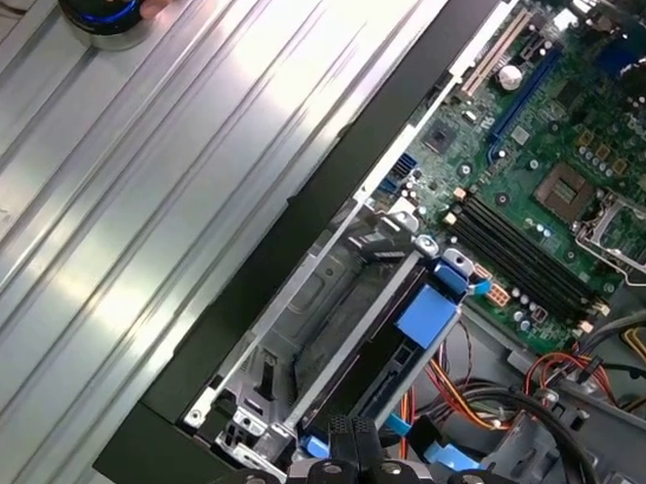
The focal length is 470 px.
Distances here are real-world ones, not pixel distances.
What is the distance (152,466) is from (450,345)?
0.254 metres

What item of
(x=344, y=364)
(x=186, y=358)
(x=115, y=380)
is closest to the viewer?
(x=186, y=358)

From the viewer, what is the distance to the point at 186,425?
20.9 centimetres

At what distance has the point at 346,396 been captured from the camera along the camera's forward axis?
22.9cm

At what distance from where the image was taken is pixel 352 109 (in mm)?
391

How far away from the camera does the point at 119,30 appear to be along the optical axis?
14.01 inches

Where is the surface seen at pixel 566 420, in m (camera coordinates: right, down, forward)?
(0.181, 0.133, 0.339)

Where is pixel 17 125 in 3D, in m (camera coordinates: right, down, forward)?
(-0.240, -0.091, 0.367)

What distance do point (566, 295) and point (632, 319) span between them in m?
0.058

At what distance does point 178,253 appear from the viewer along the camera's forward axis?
1.234 ft

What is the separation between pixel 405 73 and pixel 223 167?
0.205m

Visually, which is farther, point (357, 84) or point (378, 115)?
point (357, 84)

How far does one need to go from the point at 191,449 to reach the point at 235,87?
282mm

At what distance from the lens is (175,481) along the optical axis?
7.94 inches

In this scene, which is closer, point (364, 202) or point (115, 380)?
point (364, 202)

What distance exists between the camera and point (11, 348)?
0.363 metres

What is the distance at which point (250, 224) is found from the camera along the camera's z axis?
38.2 centimetres
